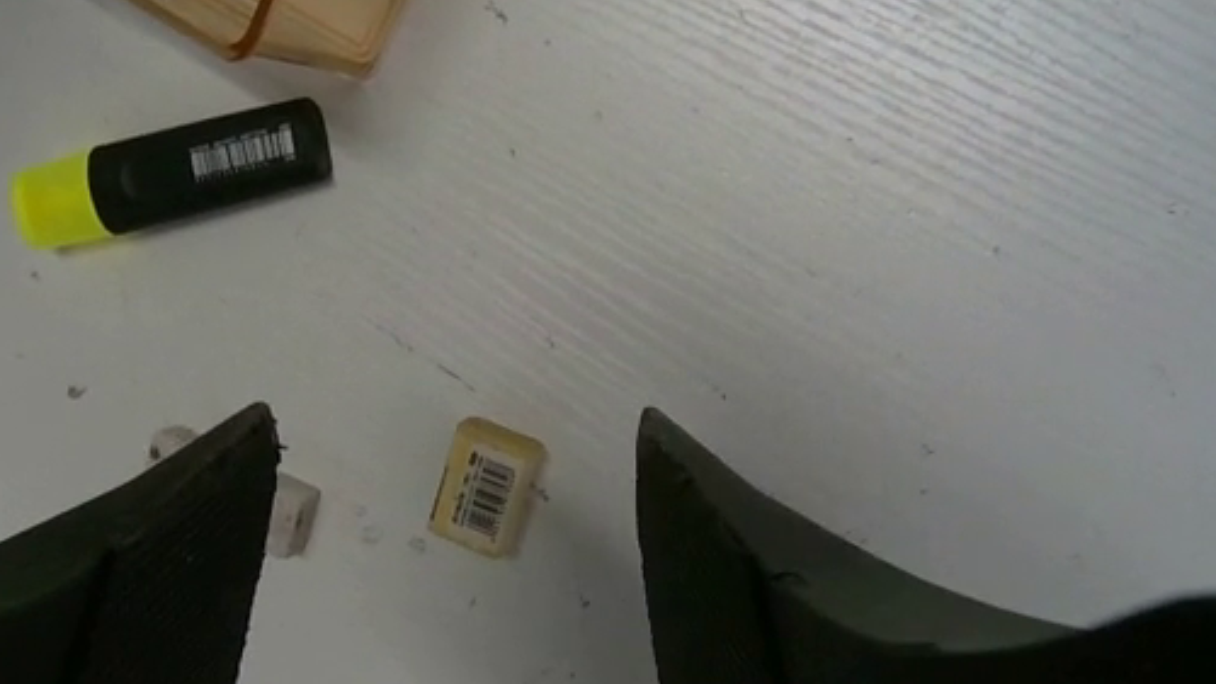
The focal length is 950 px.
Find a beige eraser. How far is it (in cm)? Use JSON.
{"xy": [496, 464], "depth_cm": 25.2}
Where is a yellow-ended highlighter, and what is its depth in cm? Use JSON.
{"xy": [214, 163], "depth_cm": 27.0}
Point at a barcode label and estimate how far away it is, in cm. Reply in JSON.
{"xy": [263, 149], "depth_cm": 26.6}
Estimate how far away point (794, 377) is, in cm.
23.7
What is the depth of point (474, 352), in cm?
26.4
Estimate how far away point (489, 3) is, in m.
0.253
